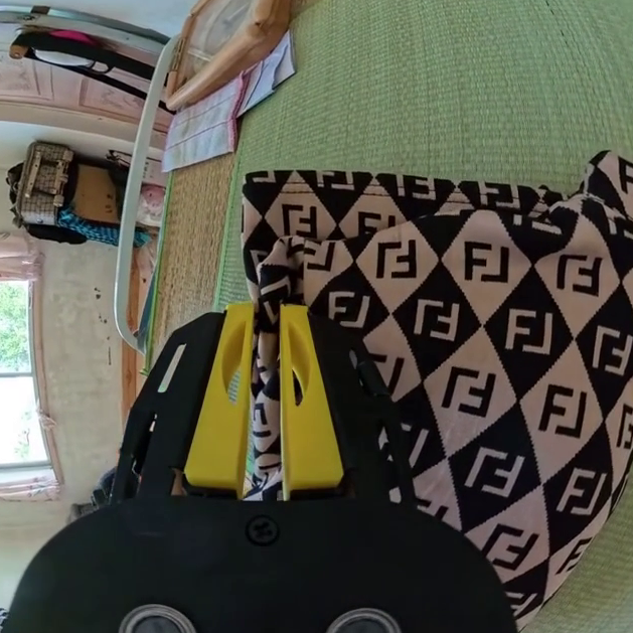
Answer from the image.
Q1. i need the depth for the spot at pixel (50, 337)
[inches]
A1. ~73.8 inches

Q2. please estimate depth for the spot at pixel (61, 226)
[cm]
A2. ~152.5 centimeters

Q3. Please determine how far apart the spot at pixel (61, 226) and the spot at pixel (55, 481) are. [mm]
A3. ~2846 millimeters

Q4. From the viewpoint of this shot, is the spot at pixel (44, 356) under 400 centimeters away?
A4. yes

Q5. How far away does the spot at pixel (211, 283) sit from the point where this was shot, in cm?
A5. ~45.9 centimeters

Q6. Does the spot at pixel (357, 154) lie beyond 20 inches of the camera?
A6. no

